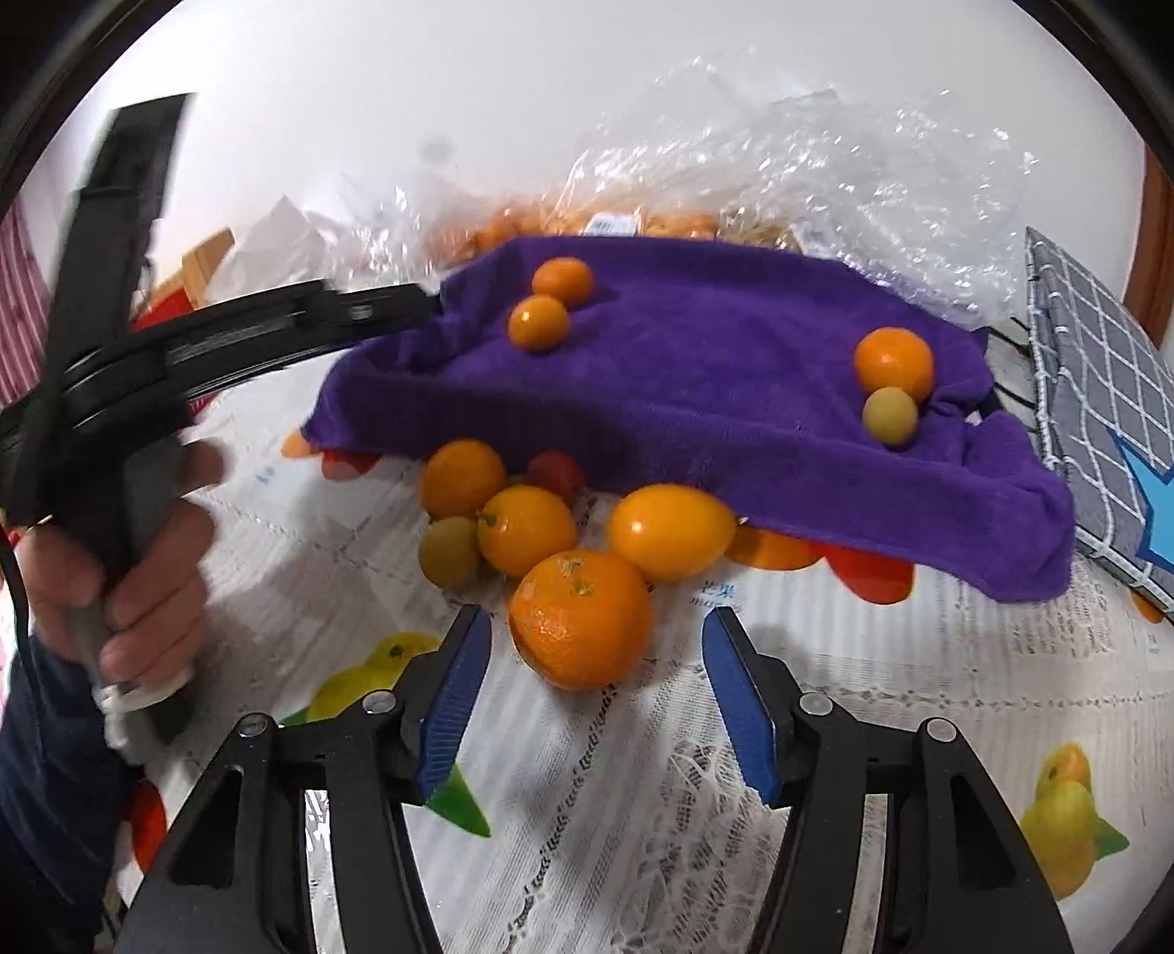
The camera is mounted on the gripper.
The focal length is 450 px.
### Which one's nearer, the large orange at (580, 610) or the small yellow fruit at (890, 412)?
large orange

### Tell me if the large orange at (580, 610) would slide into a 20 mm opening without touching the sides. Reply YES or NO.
NO

